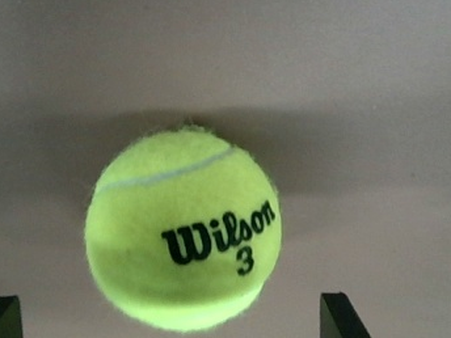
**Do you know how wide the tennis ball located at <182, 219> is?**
The width of the tennis ball located at <182, 219> is 0.06m.

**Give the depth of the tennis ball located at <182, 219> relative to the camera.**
The camera is separated from the tennis ball located at <182, 219> by 0.15m.

